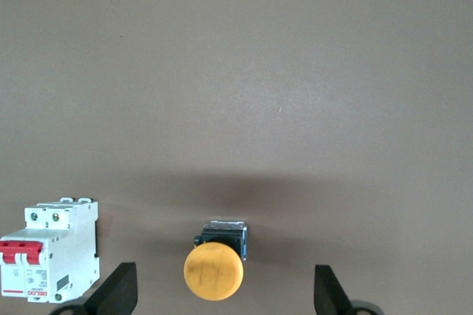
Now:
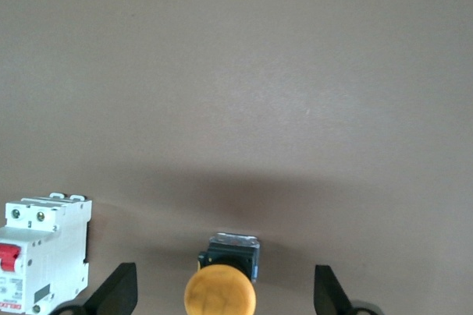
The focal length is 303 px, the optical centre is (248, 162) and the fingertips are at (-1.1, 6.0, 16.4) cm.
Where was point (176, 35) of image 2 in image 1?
[160, 51]
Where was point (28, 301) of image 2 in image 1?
[52, 288]
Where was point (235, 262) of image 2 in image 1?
[225, 241]
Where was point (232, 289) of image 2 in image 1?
[223, 261]
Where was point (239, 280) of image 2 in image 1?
[227, 253]
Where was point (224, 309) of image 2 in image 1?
[217, 278]
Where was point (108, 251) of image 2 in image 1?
[115, 245]
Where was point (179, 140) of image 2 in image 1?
[171, 143]
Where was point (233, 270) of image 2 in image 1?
[223, 246]
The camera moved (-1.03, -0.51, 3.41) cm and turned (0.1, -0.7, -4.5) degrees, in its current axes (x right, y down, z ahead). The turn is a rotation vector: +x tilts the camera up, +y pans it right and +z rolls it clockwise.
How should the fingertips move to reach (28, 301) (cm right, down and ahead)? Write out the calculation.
Match in image 1: (52, 288)
Lens distortion: small
Corrected for the turn = (52, 288) rotated by (-0.1, 0.7, 4.5) degrees = (48, 272)
Shift in y = 272 − 301 = -29 px
Pixels from centre = 272 − 162 = 110 px
Depth = (focal length × move down − pixels from centre × move ahead) / shift = (303 × (-0.51) − 110 × 3.41) / (-29) = (-154.53 − 375.1) / (-29) = -529.63 / (-29) = 18.3 cm
Right of the camera ≈ -13.5 cm
Down from the camera ≈ 8.5 cm
Offset = (right, down, depth) − fingertips = (-13.5, 8.5, 18.3) − (-1.1, 6.0, 16.4) = (-12.4, 2.5, 1.9) cm
Between the fingers? no
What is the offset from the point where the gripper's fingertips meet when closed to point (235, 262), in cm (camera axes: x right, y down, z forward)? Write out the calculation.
Match in image 1: (225, 241)
Lens distortion: small
Corrected for the turn = (225, 241) rotated by (-0.1, 0.7, 4.5) degrees = (223, 240)
Shift in y = 240 − 262 = -22 px
Pixels from centre = 240 − 162 = 78 px
Depth = (focal length × move down − pixels from centre × move ahead) / shift = (303 × (-0.51) − 78 × 3.41) / (-22) = (-154.53 − 265.98) / (-22) = -420.51 / (-22) = 19.1 cm
Right of the camera = (x − centre x) × depth / focal length = (235 − 248) × 19.1 / 303 = -0.8 cm
Down from the camera = (y − centre y) × depth / focal length = (262 − 162) × 19.1 / 303 = 6.3 cm
Offset = (right, down, depth) − fingertips = (-0.8, 6.3, 19.1) − (-1.1, 6.0, 16.4) = (0.3, 0.3, 2.7) cm
Between the fingers? no
